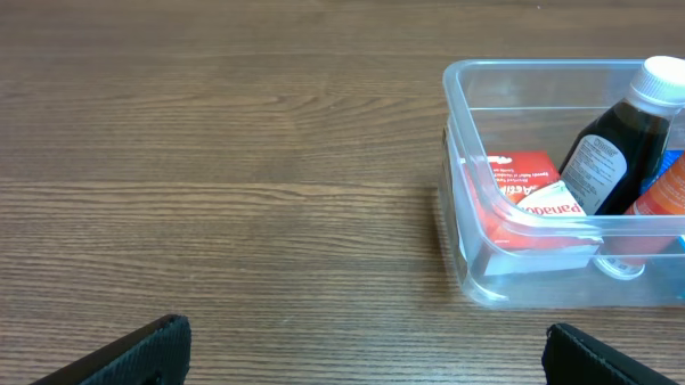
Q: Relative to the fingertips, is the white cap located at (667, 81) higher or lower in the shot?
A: In the shot, the white cap located at (667, 81) appears higher than the fingertips.
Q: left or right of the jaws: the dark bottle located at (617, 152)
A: From what I can see, right.
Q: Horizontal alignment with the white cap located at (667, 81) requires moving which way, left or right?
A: Right, that's it.
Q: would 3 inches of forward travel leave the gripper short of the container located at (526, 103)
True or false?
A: True.
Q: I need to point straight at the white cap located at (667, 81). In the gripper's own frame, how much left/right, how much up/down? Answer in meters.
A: The alignment correction needed for the white cap located at (667, 81) in the tool frame is 0.162 meters right and 0.046 meters up.
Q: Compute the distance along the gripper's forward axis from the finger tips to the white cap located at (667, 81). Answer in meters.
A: The white cap located at (667, 81) is 0.136 meters ahead.
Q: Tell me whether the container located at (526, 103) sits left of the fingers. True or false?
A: False.
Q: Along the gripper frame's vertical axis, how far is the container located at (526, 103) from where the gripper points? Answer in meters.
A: The up/down offset of the container located at (526, 103) from the tool axis, in the end effector's frame, is 0.024 meters up.
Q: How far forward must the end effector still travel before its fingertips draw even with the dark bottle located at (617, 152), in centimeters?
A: Estimated 14.8 centimeters.
